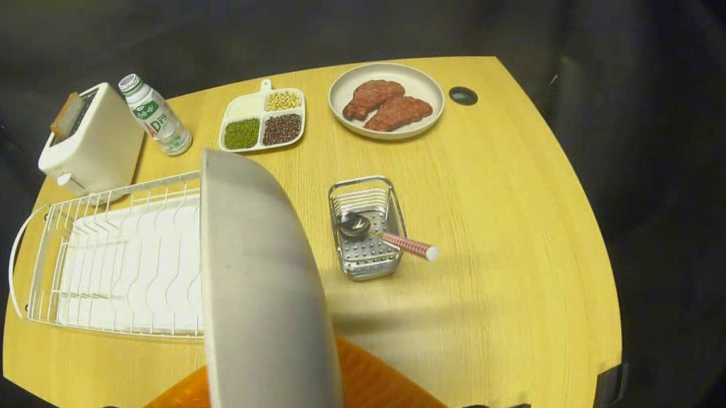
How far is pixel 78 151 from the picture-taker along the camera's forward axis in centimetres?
36.4

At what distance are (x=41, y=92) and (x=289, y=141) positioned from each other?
0.76m

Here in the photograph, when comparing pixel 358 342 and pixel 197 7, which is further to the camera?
pixel 197 7

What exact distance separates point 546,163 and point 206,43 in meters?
0.72

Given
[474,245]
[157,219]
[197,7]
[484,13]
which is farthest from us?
[484,13]

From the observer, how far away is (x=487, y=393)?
0.31 meters

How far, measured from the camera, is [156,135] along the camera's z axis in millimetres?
475

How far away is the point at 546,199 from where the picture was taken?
1.450 feet

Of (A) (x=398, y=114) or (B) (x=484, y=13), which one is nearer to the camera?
(A) (x=398, y=114)

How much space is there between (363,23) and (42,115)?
0.93 metres

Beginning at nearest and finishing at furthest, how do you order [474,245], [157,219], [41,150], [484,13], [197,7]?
[474,245] → [157,219] → [197,7] → [484,13] → [41,150]

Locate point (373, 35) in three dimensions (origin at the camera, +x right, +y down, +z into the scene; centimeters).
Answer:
(4.2, -43.2, 64.9)

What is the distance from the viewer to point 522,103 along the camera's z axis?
556 mm

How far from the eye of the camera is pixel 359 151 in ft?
1.70

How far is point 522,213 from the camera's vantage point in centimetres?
43.4

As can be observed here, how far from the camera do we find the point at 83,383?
30.4cm

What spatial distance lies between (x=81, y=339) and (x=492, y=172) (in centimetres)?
74.4

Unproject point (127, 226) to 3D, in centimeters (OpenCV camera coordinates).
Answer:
(-39.1, 4.2, 44.6)

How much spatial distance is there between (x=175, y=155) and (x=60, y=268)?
0.35 meters

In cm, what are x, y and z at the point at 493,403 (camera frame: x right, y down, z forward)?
(17.2, 26.5, 29.9)

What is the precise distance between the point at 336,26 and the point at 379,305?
630 millimetres

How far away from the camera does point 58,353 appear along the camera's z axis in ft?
1.08

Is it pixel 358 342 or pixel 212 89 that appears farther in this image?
pixel 212 89
